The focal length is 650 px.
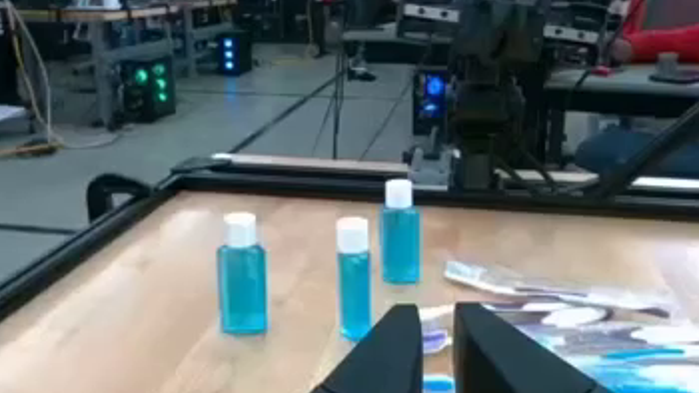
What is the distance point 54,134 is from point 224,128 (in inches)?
46.39

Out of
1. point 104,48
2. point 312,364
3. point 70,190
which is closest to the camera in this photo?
point 312,364

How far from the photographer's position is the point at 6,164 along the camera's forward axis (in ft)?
13.226

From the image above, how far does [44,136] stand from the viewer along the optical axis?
4608 millimetres

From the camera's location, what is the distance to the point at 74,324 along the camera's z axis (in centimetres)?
50.0

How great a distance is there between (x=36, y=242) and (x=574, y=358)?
2896 mm

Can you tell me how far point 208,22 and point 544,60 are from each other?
569.8cm

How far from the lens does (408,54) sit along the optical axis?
137.9cm

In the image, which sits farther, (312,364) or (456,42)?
(456,42)

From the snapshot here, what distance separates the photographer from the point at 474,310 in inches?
4.00

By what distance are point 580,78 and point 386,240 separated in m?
0.892

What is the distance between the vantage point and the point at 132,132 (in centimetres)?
480.9

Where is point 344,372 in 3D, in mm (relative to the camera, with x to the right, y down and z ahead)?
(-1, 21, 78)

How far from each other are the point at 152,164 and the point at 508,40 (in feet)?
12.315

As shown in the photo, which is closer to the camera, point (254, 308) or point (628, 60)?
point (254, 308)

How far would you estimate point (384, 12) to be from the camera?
1449 millimetres

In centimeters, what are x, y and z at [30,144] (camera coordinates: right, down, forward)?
(-213.0, -34.6, 440.0)

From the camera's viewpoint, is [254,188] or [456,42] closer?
[456,42]

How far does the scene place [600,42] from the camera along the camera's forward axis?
0.572 m

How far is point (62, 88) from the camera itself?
513.7 centimetres

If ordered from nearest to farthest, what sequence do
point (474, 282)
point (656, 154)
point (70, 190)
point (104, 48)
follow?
point (474, 282)
point (656, 154)
point (70, 190)
point (104, 48)

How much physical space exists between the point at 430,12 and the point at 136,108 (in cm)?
487.6

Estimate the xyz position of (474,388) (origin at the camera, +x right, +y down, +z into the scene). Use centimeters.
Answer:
(1.8, 2.7, 9.1)
